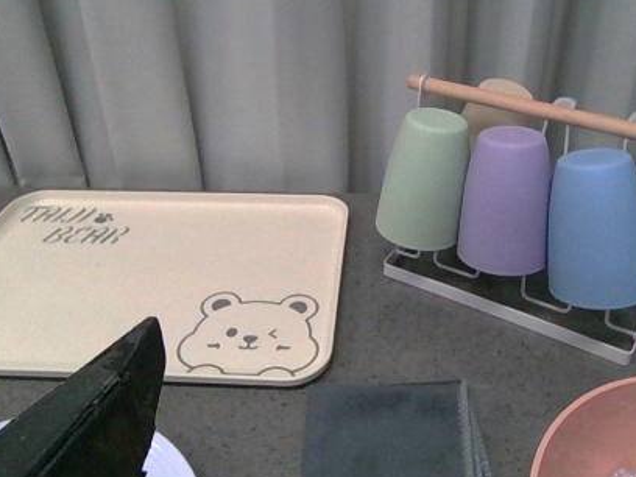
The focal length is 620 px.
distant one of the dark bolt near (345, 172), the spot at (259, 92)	Dark bolt not found
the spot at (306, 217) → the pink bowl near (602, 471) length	41.5 cm
